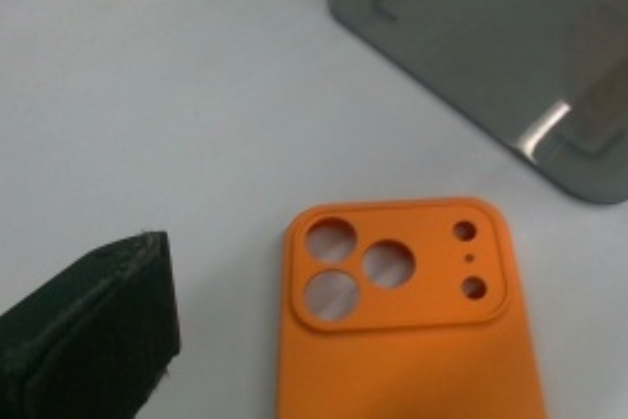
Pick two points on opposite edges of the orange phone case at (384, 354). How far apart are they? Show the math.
Physical size ≈ 7.4 cm
Edges: (279, 354), (533, 354)
Apparent size = 533 − 279 = 254 px
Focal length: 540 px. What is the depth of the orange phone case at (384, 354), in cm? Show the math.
Depth = focal length × physical size / apparent size = 540 × 7.4 / 254 = 15.7 cm
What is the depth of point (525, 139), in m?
0.20
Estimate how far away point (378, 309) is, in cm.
16.2
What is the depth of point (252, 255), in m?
0.19
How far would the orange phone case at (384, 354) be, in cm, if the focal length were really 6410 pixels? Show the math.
Depth = focal length × physical size / apparent size = 6410 × 7.4 / 254 = 186.7 cm
